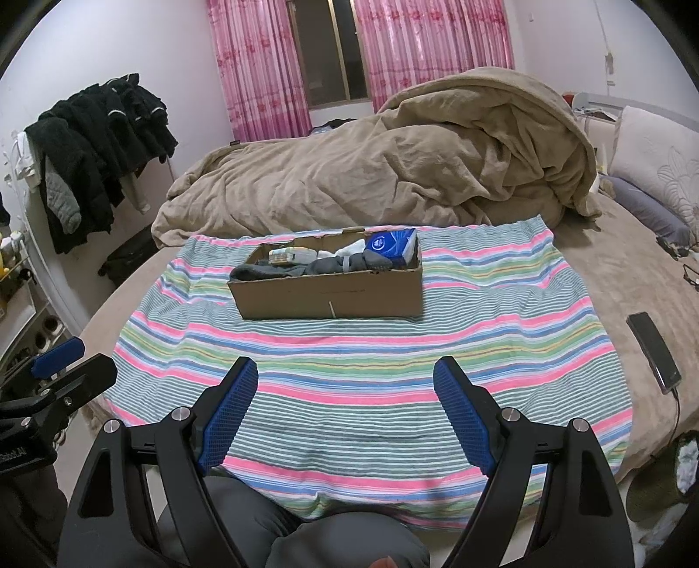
[request] I'm trying to tell which is farther from the camera, the surface at (340, 163) or the surface at (222, 447).
A) the surface at (340, 163)
B) the surface at (222, 447)
[reply] A) the surface at (340, 163)
[request] Depth to the surface at (182, 285), please.
A) 487 mm
B) 996 mm
[reply] A) 487 mm
[request] Please report the distance between the lens and the surface at (299, 232).
A) 553 mm
B) 196 mm
C) 391 mm
D) 277 mm
[reply] A) 553 mm
